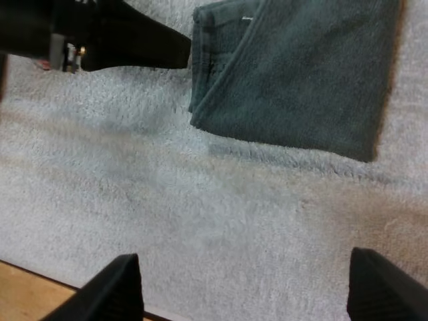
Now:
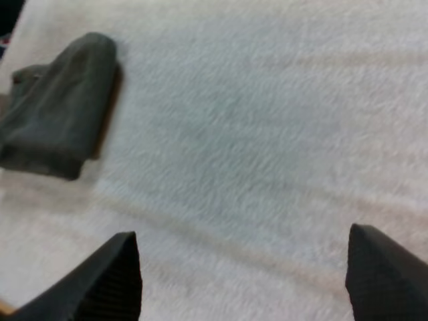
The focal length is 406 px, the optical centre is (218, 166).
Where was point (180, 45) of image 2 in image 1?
out of view
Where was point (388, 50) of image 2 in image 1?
out of view
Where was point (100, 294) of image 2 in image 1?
on the gripper
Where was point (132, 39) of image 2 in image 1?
out of view
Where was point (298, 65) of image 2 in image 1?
out of view
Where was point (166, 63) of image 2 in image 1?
out of view
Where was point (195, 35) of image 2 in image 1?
out of view
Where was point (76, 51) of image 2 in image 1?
out of view
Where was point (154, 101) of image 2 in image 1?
out of view
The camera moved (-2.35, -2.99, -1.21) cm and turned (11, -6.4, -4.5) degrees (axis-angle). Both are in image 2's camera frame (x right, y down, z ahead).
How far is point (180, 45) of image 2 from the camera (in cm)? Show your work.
In image 1: out of view, so can't triangulate
Depth ≈ 49.0 cm
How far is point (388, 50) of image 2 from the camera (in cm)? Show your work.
In image 1: out of view, so can't triangulate
Depth ≈ 36.3 cm
